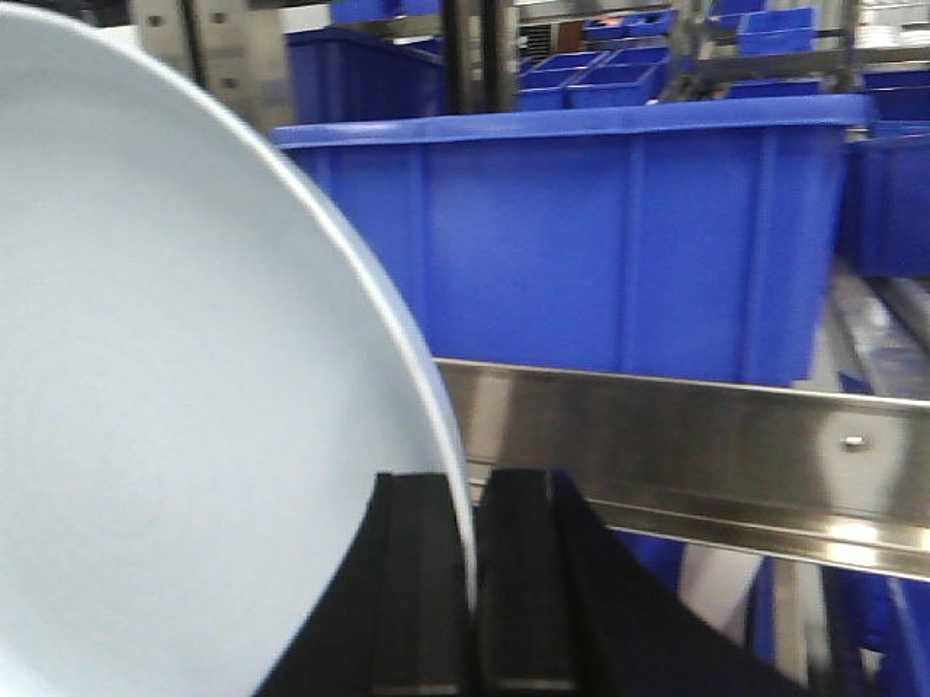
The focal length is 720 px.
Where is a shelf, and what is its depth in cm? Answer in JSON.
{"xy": [814, 479], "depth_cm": 41.6}
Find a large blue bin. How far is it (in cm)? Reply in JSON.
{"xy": [611, 247], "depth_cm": 40.1}
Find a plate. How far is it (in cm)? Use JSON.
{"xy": [175, 392], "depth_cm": 15.4}
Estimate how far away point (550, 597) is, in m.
0.09
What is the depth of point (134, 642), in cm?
16.3
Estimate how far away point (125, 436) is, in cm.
16.0
